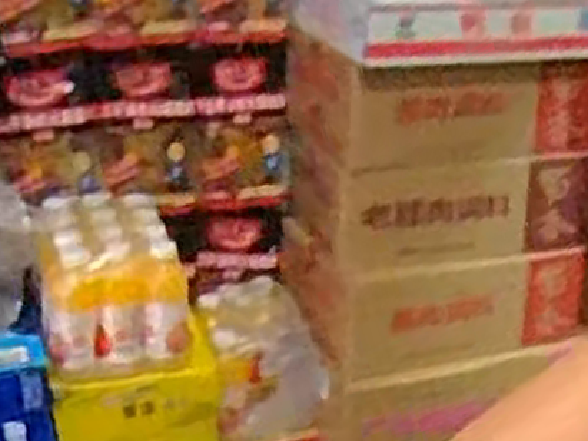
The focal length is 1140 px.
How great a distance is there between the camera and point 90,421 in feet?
4.67

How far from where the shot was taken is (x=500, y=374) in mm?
1598

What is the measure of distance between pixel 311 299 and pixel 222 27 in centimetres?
39.3

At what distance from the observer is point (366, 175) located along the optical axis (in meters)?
1.46

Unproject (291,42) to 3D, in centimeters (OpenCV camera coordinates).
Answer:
(-0.2, -25.2, 162.5)

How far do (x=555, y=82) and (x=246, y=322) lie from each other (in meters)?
0.54

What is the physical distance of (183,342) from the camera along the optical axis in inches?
56.95

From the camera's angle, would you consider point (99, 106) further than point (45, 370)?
Yes

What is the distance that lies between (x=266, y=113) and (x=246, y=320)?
12.13 inches

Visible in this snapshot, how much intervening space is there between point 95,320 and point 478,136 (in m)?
0.55

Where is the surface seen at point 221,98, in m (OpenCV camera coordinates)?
(-0.100, -0.172, 1.628)

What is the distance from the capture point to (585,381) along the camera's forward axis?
425mm

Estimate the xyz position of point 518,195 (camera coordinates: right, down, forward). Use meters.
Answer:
(0.316, -0.036, 1.578)

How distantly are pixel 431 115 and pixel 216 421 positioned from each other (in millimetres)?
484

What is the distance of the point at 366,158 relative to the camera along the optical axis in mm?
1448

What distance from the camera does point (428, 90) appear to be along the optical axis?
1.47 m

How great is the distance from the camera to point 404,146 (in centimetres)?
147.5

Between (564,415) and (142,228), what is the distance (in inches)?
43.63

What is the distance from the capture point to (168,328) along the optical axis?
1.43 m
